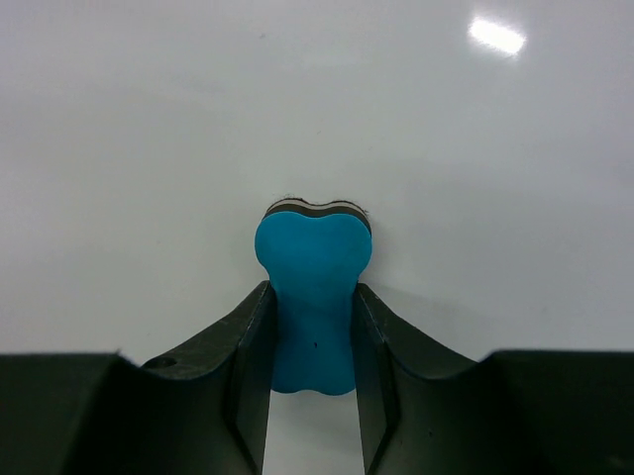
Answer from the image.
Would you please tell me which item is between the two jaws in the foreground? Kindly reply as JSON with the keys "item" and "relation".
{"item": "blue eraser", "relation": "between the two black gripper fingers"}
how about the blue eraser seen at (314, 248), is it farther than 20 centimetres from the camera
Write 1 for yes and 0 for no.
0
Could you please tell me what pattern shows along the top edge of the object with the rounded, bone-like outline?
Thin dark and light stripes
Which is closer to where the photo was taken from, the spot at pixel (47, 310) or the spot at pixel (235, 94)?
The spot at pixel (235, 94)
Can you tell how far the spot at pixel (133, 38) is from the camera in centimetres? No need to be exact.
Approx. 13 centimetres
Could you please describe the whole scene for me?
Two black gripper fingers reach in from the bottom of the view, with a bright blue, bone-shaped eraser between them. Behind it is a smooth, plain whitish surface with a bright reflection of light toward the upper right. Nothing else stands out in the view.
